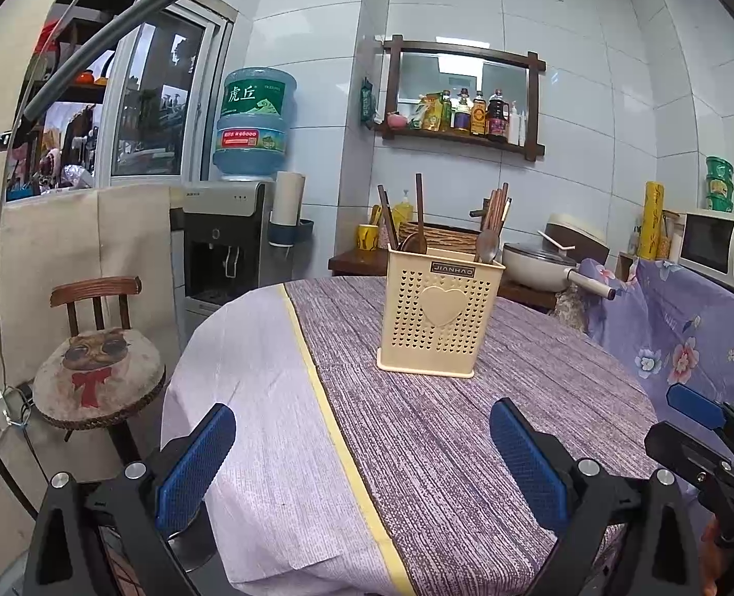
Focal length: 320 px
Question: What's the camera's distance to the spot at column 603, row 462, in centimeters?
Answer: 23.4 cm

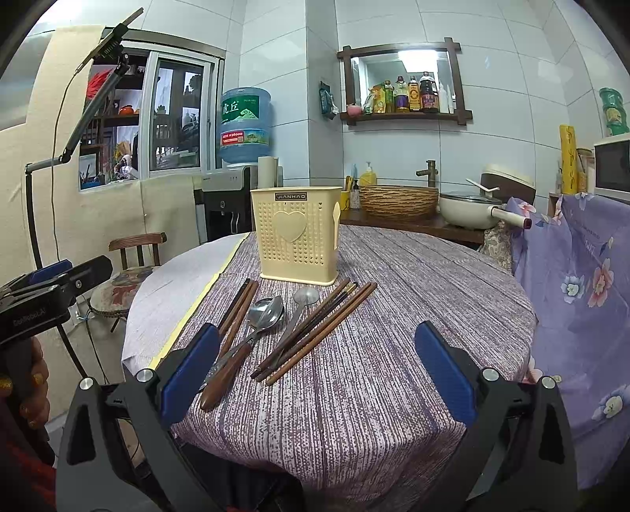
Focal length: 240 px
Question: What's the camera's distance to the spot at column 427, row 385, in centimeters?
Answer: 17.4 cm

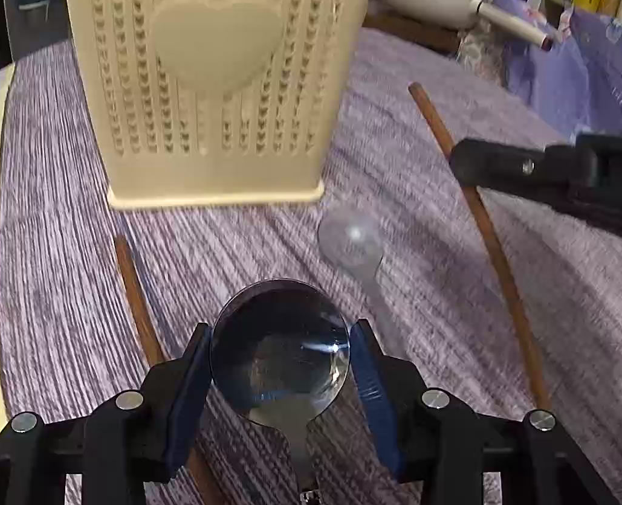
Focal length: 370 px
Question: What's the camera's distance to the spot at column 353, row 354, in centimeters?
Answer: 11.3 cm

